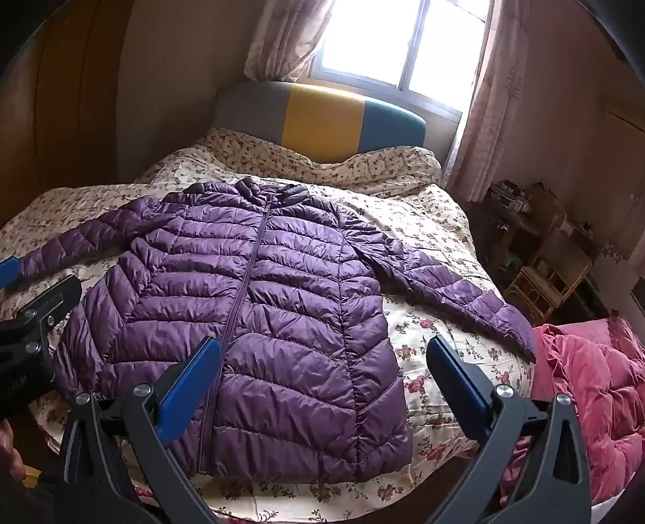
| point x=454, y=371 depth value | 0.084 meters |
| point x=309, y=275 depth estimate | 0.396 meters |
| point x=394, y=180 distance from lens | 1.179 meters |
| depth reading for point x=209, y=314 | 0.282 meters |
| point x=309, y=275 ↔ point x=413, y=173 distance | 1.047 meters |
